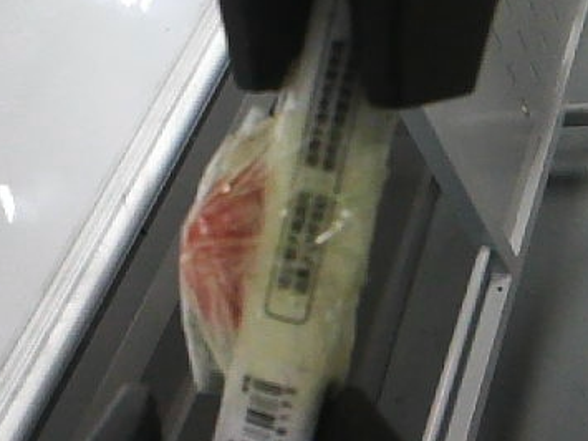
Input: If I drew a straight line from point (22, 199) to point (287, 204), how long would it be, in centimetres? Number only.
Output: 20.5
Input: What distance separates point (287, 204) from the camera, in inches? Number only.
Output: 4.3
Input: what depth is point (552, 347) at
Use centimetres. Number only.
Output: 113.6
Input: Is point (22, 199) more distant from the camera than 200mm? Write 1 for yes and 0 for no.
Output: 1
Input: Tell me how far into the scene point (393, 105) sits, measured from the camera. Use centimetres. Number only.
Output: 10.7
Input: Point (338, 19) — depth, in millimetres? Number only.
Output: 110
